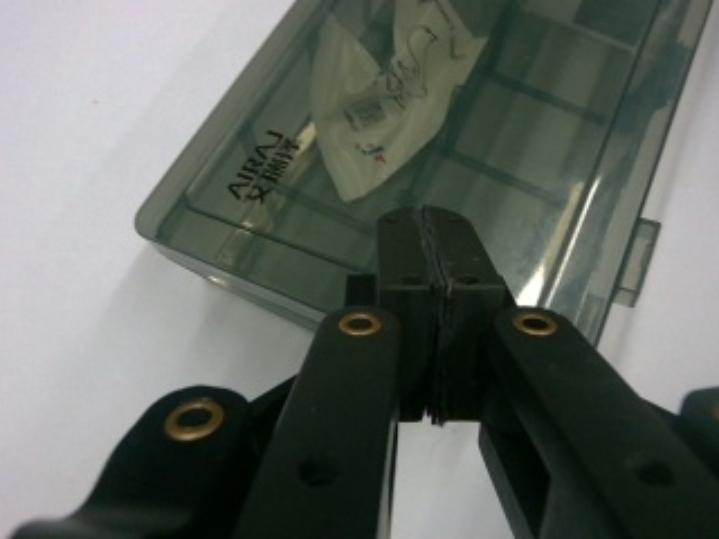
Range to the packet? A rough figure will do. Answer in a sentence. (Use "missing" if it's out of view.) The z-distance from the camera to the packet is 20 centimetres.
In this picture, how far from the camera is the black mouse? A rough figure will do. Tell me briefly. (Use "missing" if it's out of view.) missing
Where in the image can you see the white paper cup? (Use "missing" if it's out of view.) missing
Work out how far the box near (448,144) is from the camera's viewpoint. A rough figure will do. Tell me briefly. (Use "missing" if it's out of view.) The depth at the box near (448,144) is 21 centimetres.
